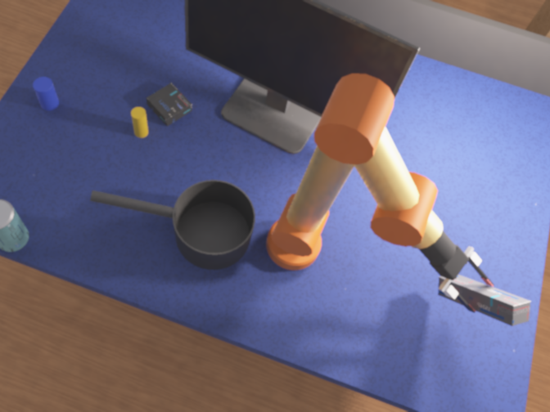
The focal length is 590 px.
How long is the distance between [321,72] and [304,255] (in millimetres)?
387

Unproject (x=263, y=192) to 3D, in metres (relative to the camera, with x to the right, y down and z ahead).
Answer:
(-0.025, -0.031, 1.345)

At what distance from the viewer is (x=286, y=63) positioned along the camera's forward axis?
1274mm

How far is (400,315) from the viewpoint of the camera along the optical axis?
125.2cm

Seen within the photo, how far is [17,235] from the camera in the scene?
116.7cm

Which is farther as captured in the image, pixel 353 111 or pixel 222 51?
pixel 222 51

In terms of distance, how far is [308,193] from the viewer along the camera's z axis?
1018 millimetres

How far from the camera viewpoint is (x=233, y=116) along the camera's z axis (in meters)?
1.417

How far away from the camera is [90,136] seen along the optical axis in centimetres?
135.7

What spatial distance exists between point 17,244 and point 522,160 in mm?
1186

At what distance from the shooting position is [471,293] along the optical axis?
1.143 m

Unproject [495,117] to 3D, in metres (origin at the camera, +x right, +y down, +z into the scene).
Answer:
(0.558, -0.225, 1.520)

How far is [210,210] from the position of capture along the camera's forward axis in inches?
51.36

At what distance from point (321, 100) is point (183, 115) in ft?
1.105

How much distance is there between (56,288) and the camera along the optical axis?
2.120 meters

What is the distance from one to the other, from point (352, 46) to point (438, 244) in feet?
1.356

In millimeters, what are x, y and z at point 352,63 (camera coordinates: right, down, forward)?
(154, -284, 1179)

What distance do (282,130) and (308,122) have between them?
7.0 cm

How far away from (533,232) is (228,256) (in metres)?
0.713
